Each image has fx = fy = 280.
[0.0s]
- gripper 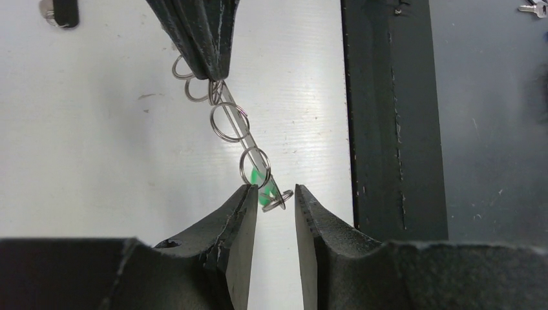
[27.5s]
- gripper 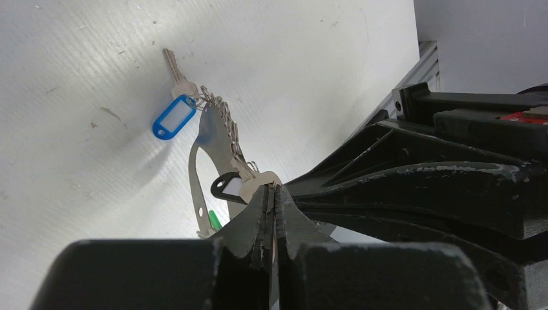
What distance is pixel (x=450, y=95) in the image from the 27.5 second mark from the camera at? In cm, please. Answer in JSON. {"value_cm": 13.4}
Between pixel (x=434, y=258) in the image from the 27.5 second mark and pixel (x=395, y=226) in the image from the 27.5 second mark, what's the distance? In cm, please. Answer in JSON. {"value_cm": 10.1}
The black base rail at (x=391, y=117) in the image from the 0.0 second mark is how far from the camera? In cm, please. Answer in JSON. {"value_cm": 36.2}
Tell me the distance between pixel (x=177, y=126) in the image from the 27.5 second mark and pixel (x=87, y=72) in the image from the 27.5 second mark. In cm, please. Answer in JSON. {"value_cm": 8.4}
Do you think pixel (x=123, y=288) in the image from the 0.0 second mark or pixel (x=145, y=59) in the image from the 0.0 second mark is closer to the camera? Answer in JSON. {"value": "pixel (x=123, y=288) in the image from the 0.0 second mark"}
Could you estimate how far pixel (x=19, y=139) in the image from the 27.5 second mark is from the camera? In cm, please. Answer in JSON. {"value_cm": 20.4}
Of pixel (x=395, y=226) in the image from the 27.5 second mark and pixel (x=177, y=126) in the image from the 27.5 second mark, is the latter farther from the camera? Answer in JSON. {"value": true}
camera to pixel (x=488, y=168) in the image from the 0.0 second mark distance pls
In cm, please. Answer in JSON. {"value_cm": 39.0}
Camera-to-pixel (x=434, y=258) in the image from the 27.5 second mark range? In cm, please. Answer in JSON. {"value_cm": 3.2}
